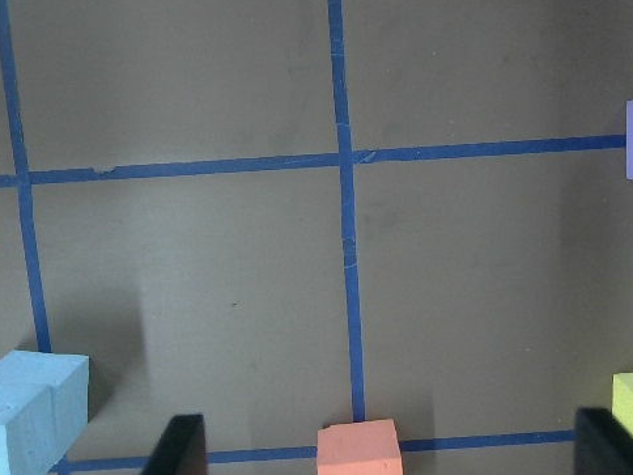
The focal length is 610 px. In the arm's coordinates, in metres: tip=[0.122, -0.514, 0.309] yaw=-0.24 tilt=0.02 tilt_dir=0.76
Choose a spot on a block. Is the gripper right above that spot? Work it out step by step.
Block: at (357, 459)
Spot straight below the gripper: (353, 242)
Gap right in the image ≈ -0.001 m
Gap up in the image ≈ -0.155 m
Image right, in the arm's axes = (cos(yaw), sin(yaw)) = (cos(-0.24), sin(-0.24)) = (0.971, -0.238)
Image up, in the arm's axes = (-sin(yaw), cos(yaw)) = (0.238, 0.971)
Move = gap right × image right + gap up × image up = -0.001 × (0.971, -0.238) + (-0.155) × (0.238, 0.971) = (-0.038, -0.150) m
Target = tip + move = (0.122, -0.514) + (-0.038, -0.150) = (0.084, -0.664) m
Distance to move = √((-0.038)² + (-0.150)²) = 0.155 m
Lined up (within 0.02 m)? 0.155 ≥ 0.02, so no
